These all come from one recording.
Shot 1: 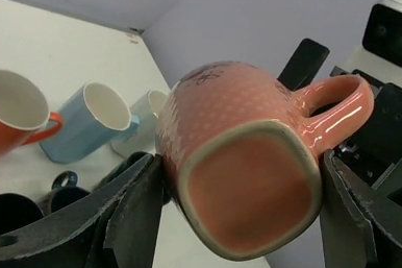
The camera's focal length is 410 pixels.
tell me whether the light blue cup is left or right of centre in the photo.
Left.
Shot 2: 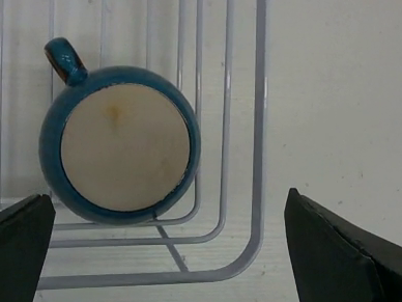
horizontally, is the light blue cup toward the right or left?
Left.
